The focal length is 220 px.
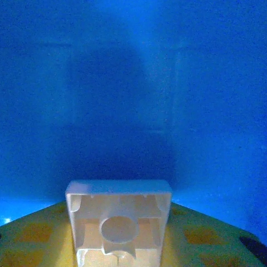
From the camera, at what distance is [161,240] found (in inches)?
2.69

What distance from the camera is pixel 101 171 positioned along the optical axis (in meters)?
0.095

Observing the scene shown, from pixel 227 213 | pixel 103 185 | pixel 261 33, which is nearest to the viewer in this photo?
pixel 103 185

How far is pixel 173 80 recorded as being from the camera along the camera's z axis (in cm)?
8.9

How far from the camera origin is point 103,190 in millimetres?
64

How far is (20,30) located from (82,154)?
2.08 inches

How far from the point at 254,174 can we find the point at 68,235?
0.085m

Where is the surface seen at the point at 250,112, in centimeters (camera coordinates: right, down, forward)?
(5.0, -0.9, 9.6)

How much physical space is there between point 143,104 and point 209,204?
0.191 ft

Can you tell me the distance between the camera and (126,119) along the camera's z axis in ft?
0.297

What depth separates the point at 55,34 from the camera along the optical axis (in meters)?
0.078

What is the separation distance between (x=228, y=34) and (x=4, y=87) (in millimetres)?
90

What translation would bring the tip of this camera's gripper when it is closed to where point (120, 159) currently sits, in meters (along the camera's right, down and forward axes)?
(0.001, -0.023, 0.001)

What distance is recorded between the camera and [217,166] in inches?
3.99

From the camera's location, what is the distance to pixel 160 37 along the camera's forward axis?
84 millimetres

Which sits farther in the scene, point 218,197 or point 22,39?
point 218,197

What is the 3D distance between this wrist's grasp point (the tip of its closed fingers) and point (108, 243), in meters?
0.023

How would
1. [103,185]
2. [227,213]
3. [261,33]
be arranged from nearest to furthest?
1. [103,185]
2. [261,33]
3. [227,213]

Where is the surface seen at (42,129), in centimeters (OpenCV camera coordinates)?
(-3.8, -0.2, 8.6)

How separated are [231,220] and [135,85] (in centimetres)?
8.1

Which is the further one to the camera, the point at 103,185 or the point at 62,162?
the point at 62,162

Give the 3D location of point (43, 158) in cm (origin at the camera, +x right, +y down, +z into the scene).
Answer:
(-3.8, 1.1, 9.0)

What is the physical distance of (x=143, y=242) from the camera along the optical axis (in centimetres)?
7.3

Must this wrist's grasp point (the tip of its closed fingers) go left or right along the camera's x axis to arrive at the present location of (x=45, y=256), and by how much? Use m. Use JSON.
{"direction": "left", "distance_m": 0.017}

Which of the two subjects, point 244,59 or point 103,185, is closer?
point 103,185
